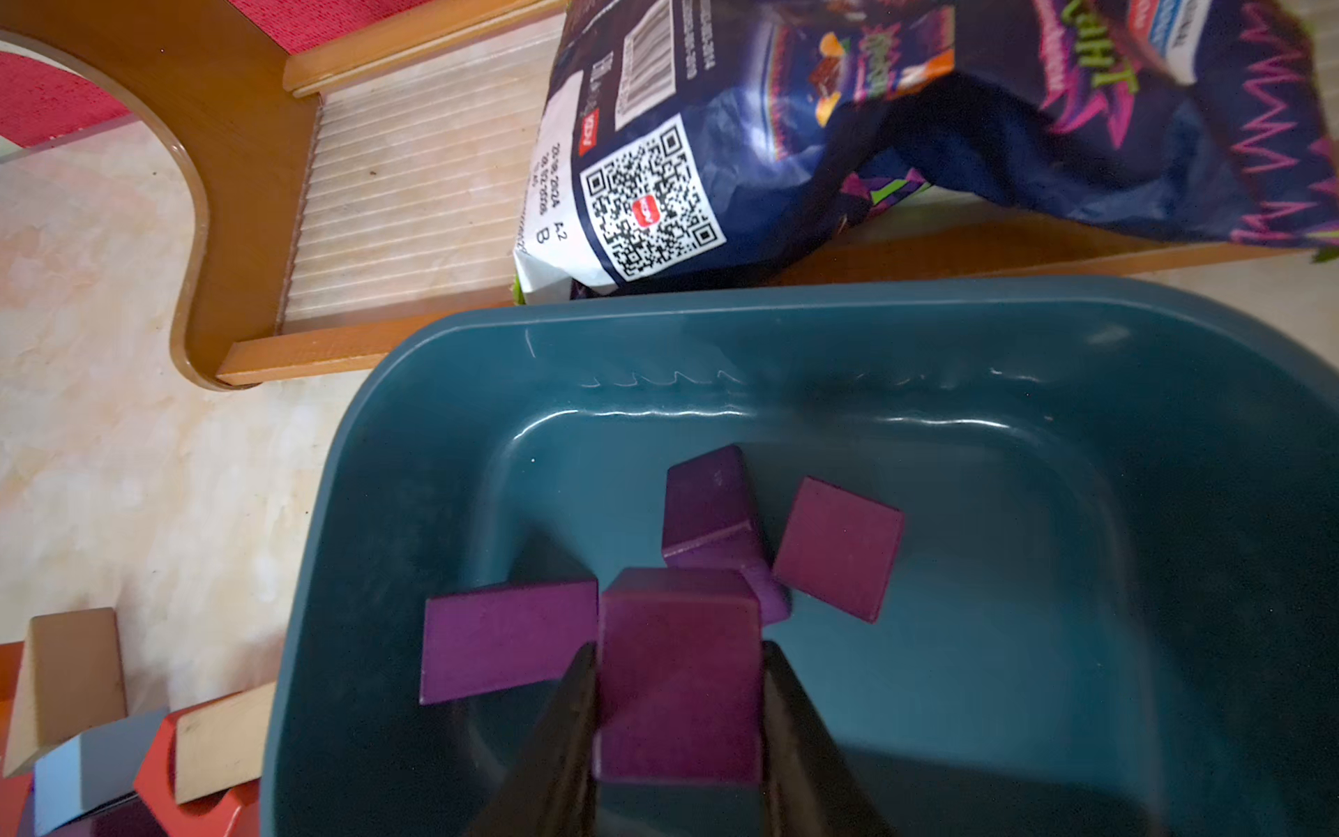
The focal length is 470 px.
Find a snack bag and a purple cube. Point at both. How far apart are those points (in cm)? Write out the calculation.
Snack bag: at (741, 126), depth ~ 10.9 cm
Purple cube: at (681, 632), depth ~ 8.2 cm
Offset in the image plane ~ 9.9 cm
Depth offset = 10.9 - 8.2 = 2.7 cm
Total distance = sqrt(offset in the image plane**2 + depth offset**2) = sqrt(9.9**2 + 2.7**2) = 10.3 cm
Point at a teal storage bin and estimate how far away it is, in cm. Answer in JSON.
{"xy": [1090, 678], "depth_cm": 13.1}
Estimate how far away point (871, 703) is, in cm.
14.5
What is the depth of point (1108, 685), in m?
0.129
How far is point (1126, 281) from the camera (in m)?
0.093
